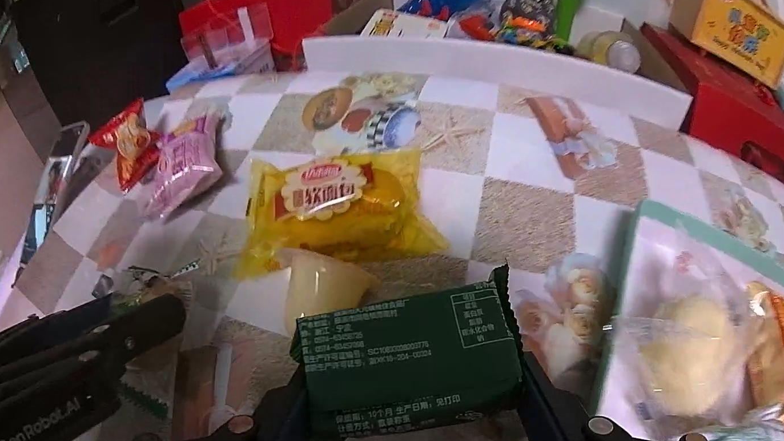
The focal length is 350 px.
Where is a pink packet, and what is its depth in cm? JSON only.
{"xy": [182, 163], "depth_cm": 20.1}
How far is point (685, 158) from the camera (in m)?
0.23
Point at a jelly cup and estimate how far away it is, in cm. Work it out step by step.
Position in the image: (319, 289)
Edge pixels: (287, 292), (373, 284)
Span in pixels = √((373 − 287)² + (292 − 284)²) = 86 px
Physical span ≈ 3.9 cm
Distance = focal length × physical span ÷ span in pixels = 350 × 3.9 ÷ 86 = 15.9 cm
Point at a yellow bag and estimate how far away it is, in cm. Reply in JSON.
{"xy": [342, 209], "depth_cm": 16.2}
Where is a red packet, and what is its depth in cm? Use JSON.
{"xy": [128, 143], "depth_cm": 22.4}
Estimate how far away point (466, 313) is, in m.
0.11
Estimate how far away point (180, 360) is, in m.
0.16
